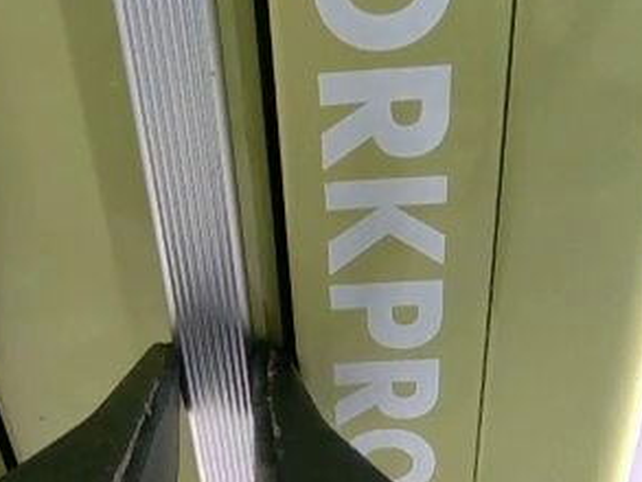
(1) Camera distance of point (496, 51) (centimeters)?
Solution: 11.1 centimetres
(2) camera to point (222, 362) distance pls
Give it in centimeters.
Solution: 13.9 centimetres
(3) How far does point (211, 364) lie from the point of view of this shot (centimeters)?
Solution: 13.9 centimetres
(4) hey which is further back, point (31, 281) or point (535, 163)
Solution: Point (31, 281)
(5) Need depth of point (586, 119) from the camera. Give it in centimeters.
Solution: 11.7 centimetres
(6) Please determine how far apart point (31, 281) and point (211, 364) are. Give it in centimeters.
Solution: 3.4 centimetres
